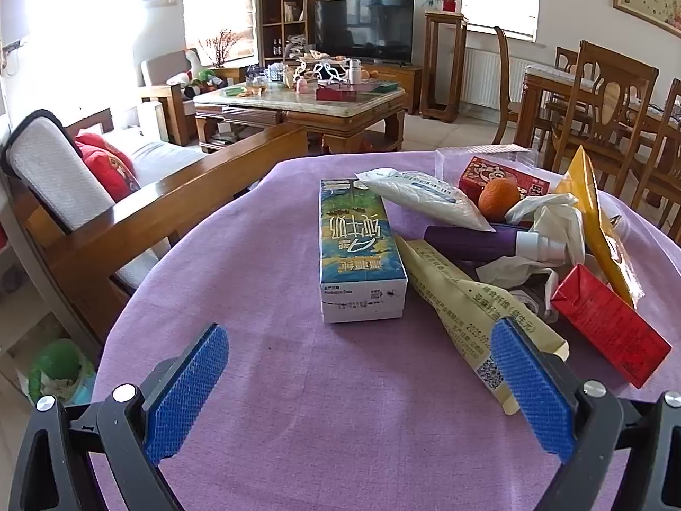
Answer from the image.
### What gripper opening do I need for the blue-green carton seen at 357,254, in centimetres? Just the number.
5

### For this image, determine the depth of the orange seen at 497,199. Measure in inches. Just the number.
9

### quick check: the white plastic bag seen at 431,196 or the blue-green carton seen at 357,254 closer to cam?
blue-green carton

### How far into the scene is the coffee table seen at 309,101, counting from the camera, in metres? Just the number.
1.79

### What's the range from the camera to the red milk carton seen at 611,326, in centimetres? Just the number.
15

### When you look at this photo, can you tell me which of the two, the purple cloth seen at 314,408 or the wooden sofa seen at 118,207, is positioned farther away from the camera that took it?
wooden sofa

